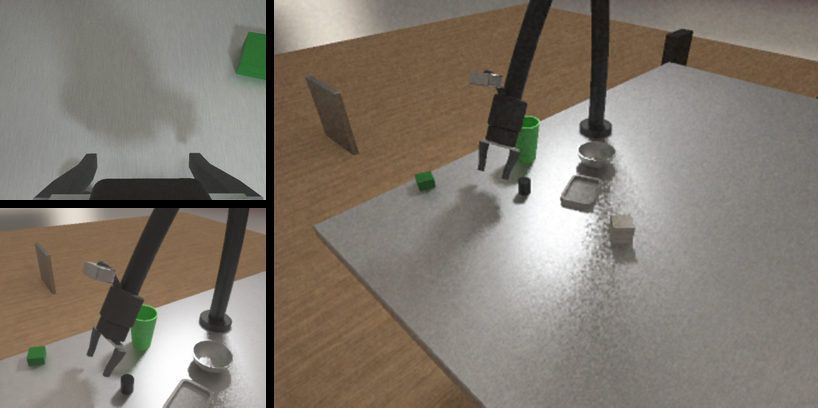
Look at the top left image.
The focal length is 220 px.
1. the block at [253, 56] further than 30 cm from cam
no
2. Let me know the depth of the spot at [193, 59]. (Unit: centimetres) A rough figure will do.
24 cm
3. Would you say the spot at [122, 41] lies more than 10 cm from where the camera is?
yes
